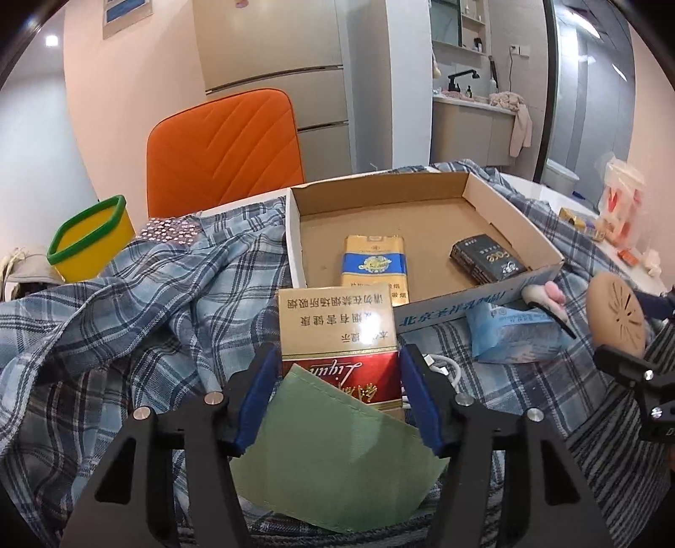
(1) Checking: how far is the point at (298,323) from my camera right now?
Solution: about 4.6 in
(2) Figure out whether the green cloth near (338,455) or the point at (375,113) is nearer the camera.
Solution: the green cloth near (338,455)
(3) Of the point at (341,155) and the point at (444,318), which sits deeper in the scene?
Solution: the point at (341,155)
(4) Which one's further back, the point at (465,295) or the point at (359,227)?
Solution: the point at (359,227)
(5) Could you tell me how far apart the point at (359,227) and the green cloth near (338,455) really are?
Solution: about 9.2 in
